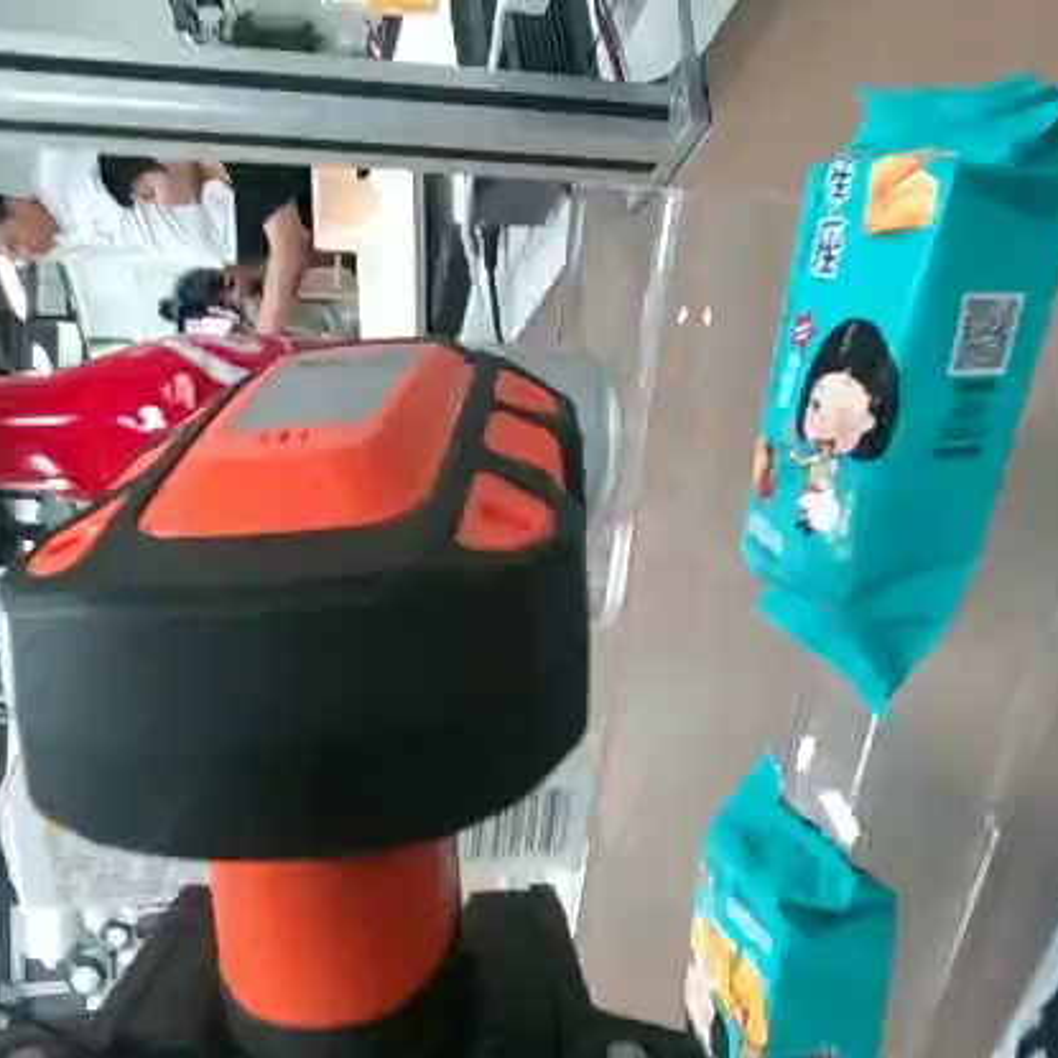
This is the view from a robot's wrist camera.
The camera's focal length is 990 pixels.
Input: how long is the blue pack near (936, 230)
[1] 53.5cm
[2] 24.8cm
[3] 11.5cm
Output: [3] 11.5cm
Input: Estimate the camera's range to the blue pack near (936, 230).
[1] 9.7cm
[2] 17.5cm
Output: [2] 17.5cm
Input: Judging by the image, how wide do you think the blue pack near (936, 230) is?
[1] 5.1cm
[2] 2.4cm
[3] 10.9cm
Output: [1] 5.1cm
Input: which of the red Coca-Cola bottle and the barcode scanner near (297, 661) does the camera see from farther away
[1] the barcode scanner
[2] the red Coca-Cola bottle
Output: [2] the red Coca-Cola bottle
